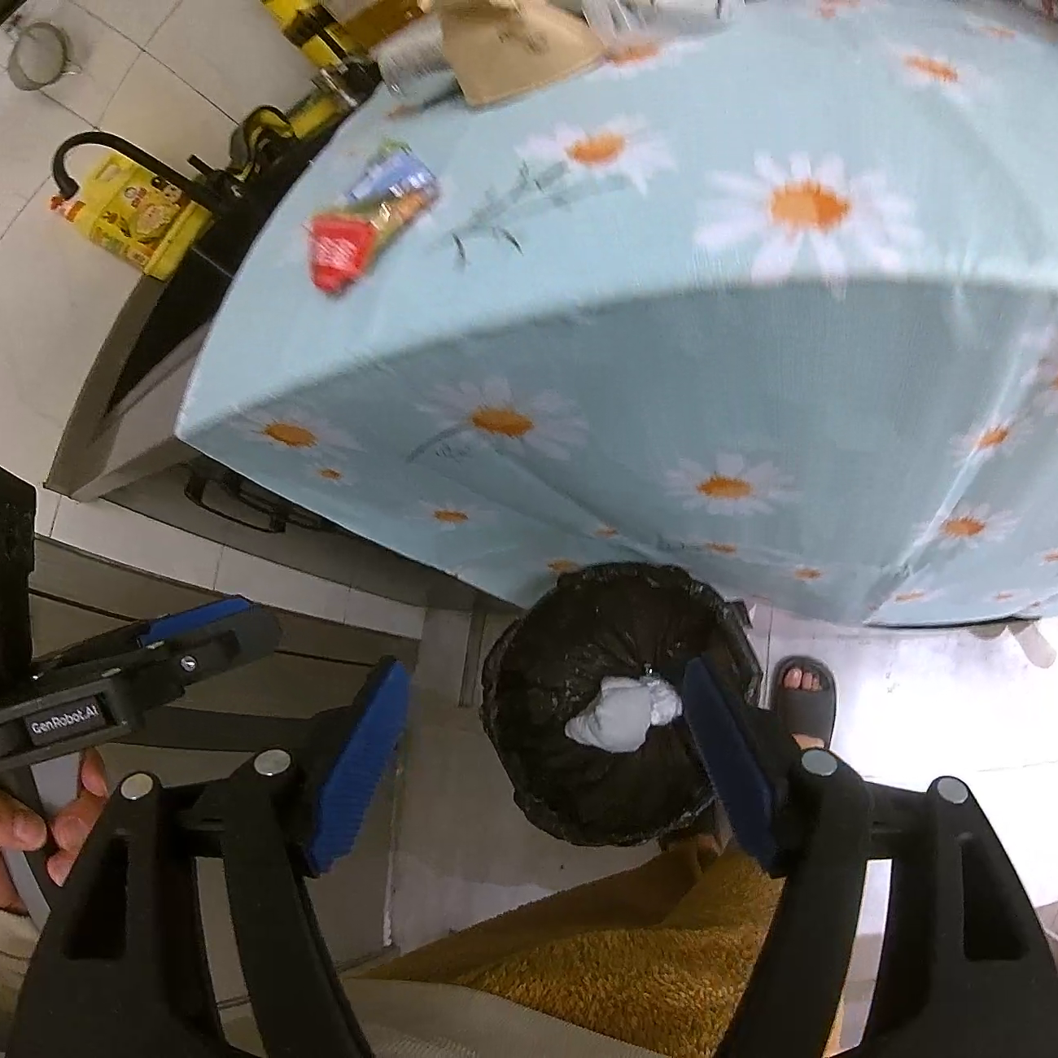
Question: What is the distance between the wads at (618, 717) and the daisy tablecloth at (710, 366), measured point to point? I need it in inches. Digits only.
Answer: 16.4

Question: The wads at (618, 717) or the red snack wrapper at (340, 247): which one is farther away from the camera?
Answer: wads

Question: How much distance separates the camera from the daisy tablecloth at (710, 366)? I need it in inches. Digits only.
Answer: 4.9

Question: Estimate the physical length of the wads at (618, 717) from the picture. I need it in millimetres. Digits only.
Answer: 109

